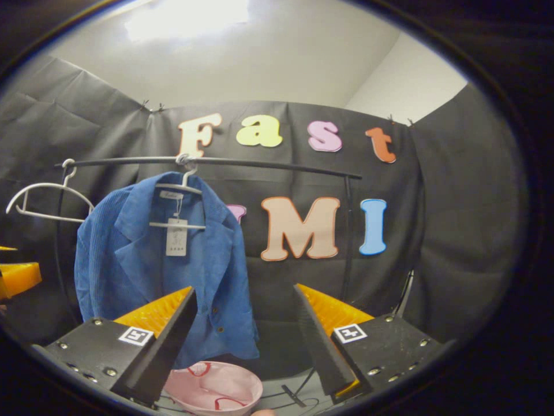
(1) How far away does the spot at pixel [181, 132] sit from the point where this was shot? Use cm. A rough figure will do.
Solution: Close to 90 centimetres.
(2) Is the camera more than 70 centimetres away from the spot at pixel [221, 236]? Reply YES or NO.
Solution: NO
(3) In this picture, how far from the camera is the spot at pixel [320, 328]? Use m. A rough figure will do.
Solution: Approximately 0.08 metres.
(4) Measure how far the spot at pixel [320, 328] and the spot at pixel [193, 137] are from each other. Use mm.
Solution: About 1065 millimetres, straight-line.
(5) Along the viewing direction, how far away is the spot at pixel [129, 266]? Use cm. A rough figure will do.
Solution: It's about 23 centimetres away.
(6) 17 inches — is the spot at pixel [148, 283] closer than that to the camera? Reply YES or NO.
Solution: YES
